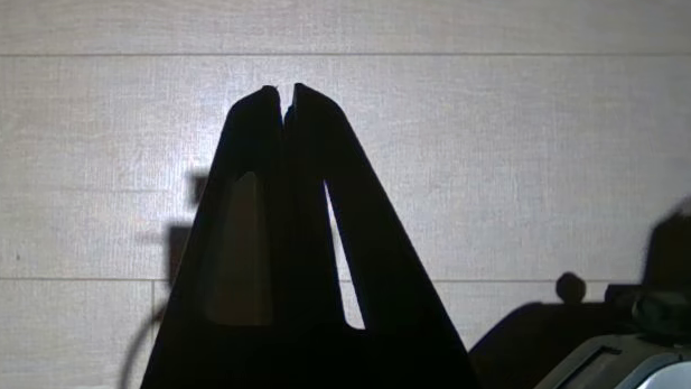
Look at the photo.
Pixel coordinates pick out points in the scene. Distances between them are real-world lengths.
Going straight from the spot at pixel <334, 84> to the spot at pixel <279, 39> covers 6.2 centimeters.
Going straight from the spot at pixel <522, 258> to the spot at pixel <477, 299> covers 5.2 centimeters.
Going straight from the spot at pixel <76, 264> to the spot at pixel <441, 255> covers 31.5 centimeters.
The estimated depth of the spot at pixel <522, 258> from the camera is 66.2 centimeters.
